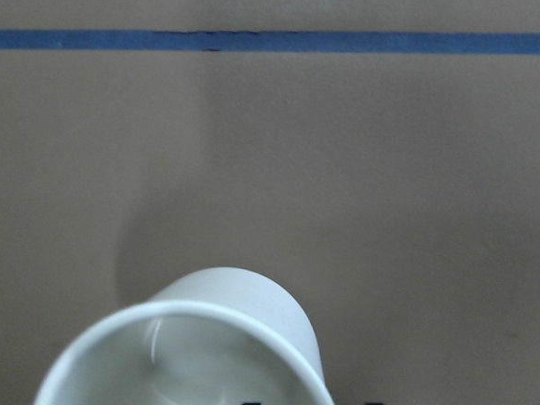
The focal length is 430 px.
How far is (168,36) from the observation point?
0.212 m

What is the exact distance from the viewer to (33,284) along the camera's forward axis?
220mm

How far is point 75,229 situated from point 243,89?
0.358ft

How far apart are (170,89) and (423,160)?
127mm

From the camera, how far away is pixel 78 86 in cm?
21.5

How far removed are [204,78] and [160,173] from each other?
0.052 metres

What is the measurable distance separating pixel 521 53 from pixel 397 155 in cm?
7.5

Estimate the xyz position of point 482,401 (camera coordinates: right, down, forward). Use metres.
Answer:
(0.102, 0.095, 0.206)

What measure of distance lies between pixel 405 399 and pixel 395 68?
15.9 centimetres

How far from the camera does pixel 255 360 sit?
0.697 feet

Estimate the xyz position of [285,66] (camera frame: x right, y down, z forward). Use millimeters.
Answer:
(7, -66, 208)

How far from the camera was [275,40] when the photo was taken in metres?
0.208

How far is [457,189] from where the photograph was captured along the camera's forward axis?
204 millimetres

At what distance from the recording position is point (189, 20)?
211mm

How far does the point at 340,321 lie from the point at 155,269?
0.094m

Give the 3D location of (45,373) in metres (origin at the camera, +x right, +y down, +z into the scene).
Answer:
(-0.114, 0.087, 0.220)

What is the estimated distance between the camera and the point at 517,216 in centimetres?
20.3

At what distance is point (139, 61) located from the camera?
213mm
